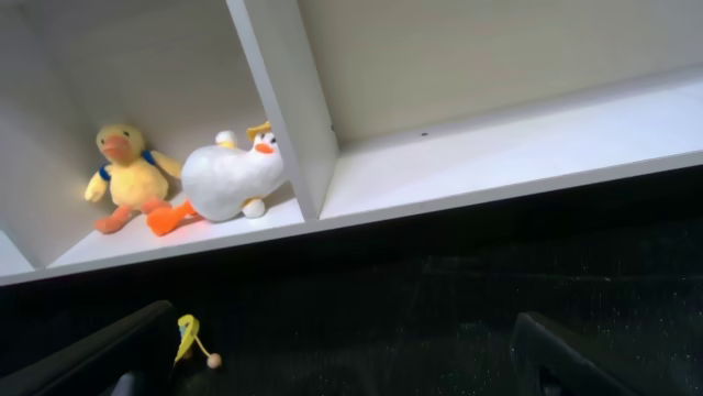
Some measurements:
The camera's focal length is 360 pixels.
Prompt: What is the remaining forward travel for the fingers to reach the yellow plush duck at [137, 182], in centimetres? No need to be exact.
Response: Looks like 31 cm.

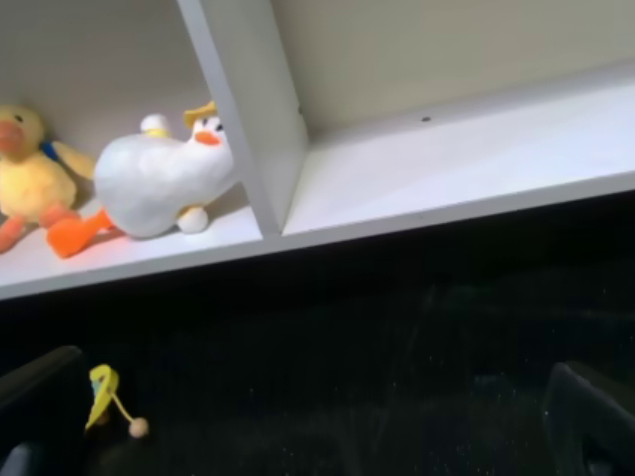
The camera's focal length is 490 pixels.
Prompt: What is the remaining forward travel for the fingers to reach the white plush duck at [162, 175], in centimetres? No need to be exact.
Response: Looks like 24 cm.

